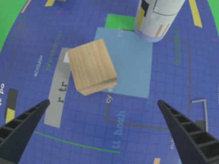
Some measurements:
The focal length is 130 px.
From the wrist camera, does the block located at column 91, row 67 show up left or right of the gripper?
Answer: Left.
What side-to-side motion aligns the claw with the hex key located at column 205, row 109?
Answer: Right: 14.9 centimetres.
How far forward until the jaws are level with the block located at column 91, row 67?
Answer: 2.7 centimetres.
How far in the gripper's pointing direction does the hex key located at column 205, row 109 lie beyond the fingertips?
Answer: 2.8 centimetres.
